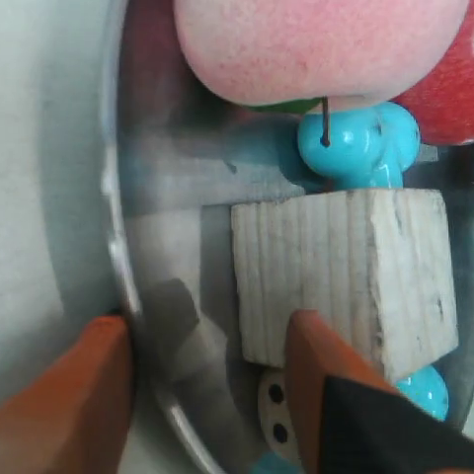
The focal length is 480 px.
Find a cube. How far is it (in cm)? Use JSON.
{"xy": [349, 276], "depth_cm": 12.3}
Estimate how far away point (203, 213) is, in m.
0.14
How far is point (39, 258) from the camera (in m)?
0.11
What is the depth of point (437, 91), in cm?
18.1
